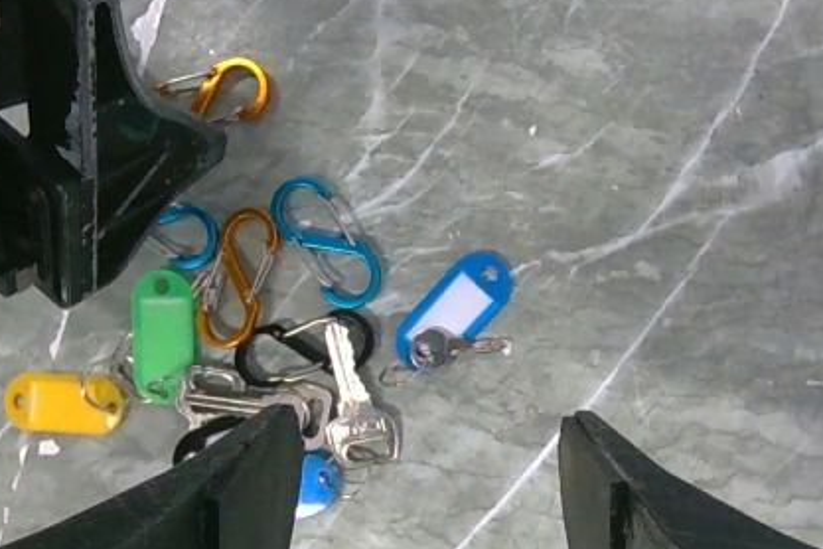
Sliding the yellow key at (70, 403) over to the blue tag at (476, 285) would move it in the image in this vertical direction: up.
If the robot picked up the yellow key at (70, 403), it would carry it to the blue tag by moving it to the right in the frame.
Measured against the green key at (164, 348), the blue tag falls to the right in the image.
